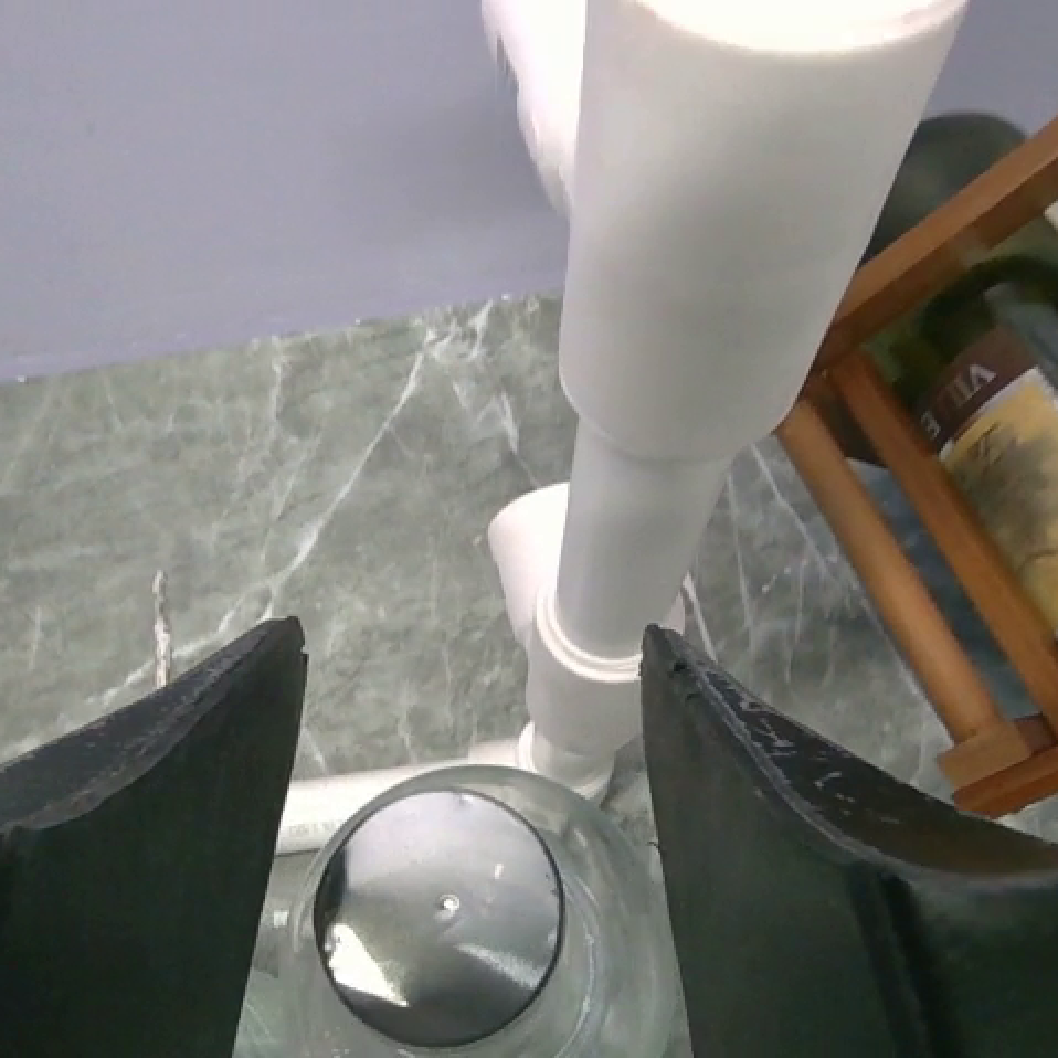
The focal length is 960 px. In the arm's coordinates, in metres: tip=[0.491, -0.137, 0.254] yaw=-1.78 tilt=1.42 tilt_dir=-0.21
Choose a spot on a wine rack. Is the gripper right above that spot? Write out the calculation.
Wine rack: at (893, 584)
Going straight down, the gripper lands at: (495, 903)
Gap right in the image ≈ 0.099 m
Gap up in the image ≈ 0.048 m
Image right, in the arm's axes = (cos(yaw), sin(yaw)) = (cos(-1.78), sin(-1.78)) = (-0.208, -0.978)
Image up, in the arm's axes = (-sin(yaw), cos(yaw)) = (0.978, -0.208)
Move = gap right × image right + gap up × image up = 0.099 × (-0.208, -0.978) + 0.048 × (0.978, -0.208) = (0.026, -0.107) m
Target = tip + move = (0.491, -0.137) + (0.026, -0.107) = (0.517, -0.244) m
Distance to move = √(0.026² + (-0.107)²) = 0.110 m
Lined up (within 0.02 m)? 0.110 ≥ 0.02, so no
